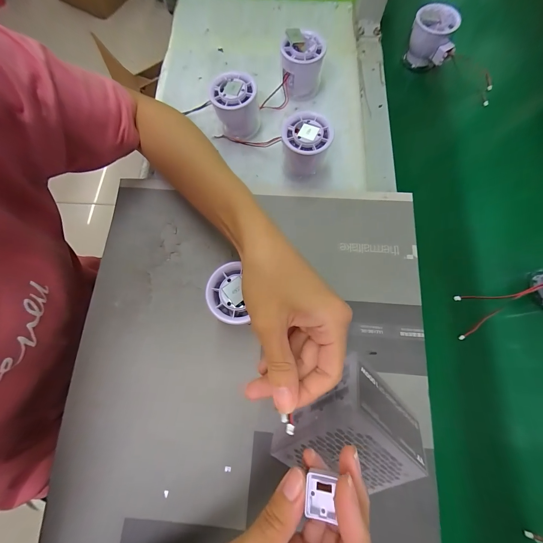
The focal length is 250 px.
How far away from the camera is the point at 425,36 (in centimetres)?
36.0

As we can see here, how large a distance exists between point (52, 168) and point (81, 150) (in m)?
0.035

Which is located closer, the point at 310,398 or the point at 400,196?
the point at 310,398

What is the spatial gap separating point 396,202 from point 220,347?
268 millimetres

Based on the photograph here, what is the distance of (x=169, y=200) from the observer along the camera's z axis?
32.2cm

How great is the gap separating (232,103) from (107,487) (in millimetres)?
420

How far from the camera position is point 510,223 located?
1.792ft

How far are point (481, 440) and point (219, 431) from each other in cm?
30.6

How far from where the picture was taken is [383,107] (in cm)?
37.1

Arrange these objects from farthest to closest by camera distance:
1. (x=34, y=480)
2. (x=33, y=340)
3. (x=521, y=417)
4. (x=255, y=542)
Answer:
(x=34, y=480)
(x=521, y=417)
(x=33, y=340)
(x=255, y=542)

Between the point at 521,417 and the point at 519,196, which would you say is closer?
the point at 521,417

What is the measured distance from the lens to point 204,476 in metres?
0.239

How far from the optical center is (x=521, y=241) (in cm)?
52.3

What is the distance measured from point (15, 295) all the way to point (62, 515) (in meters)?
0.208

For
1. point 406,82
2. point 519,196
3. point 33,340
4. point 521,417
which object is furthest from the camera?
point 519,196

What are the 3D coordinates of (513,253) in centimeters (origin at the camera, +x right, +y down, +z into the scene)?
(51.0, -3.8, 53.7)

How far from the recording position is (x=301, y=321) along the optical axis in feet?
0.564

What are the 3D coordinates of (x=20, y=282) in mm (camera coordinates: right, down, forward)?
(-240, 11, 244)

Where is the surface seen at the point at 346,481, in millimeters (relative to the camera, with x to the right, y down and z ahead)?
(38, 107, 130)

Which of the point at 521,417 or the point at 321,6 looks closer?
the point at 521,417

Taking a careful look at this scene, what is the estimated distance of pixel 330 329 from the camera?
0.166m

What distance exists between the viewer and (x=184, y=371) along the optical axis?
0.274 m

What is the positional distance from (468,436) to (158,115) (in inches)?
20.22
